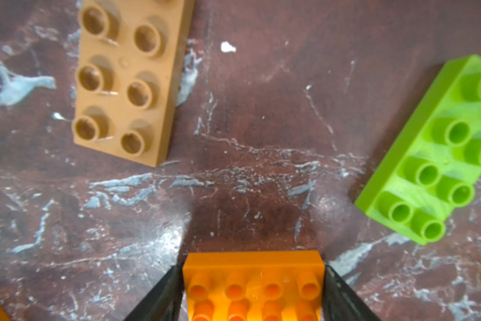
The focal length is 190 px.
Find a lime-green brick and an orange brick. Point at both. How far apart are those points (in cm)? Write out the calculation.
Lime-green brick: pixel (467, 116), depth ~ 6.7 cm
Orange brick: pixel (250, 287), depth ~ 8.6 cm
Difference in the image plane ~ 10.3 cm
Depth difference = 8.6 - 6.7 = 1.9 cm
Distance = sqrt(difference in the image plane**2 + depth difference**2) = sqrt(10.3**2 + 1.9**2) = 10.5 cm
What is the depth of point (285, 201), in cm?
8.8
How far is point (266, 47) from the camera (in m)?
0.07
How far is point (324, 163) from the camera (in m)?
0.08
